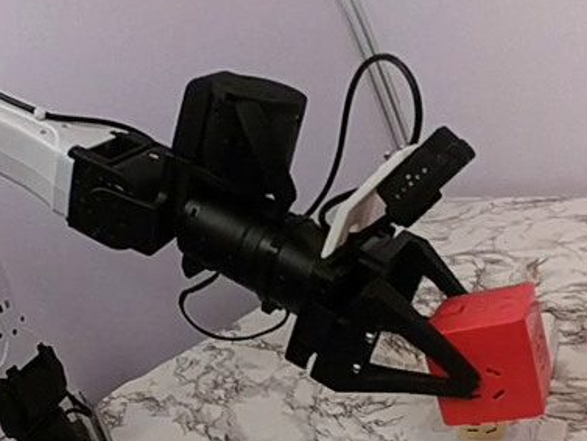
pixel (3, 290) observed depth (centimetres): 47
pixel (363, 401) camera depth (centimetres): 47
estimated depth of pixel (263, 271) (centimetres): 31
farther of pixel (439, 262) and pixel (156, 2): pixel (156, 2)
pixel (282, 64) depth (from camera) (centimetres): 94
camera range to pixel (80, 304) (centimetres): 76
